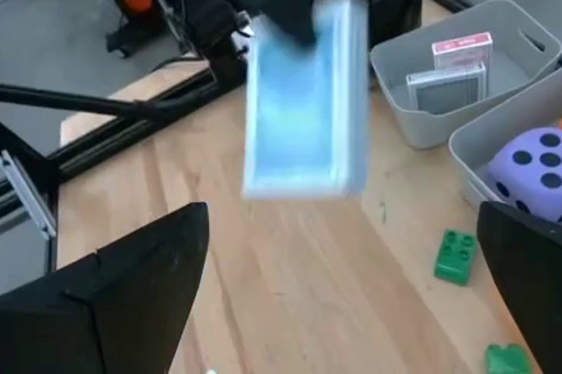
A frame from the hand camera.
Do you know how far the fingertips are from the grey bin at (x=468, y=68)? 43.4 cm
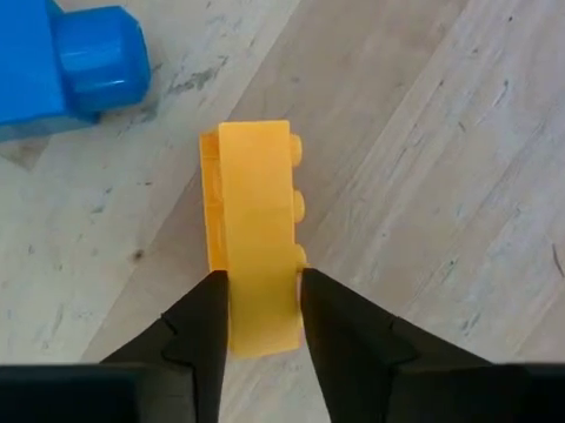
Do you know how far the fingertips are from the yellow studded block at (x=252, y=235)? 1.5 cm
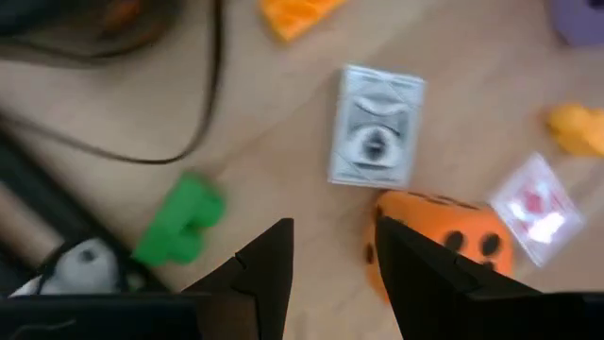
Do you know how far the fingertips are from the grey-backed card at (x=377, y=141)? 13.7 cm
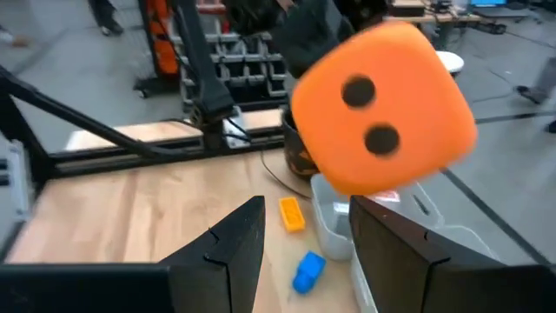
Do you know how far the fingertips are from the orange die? 6.8 cm
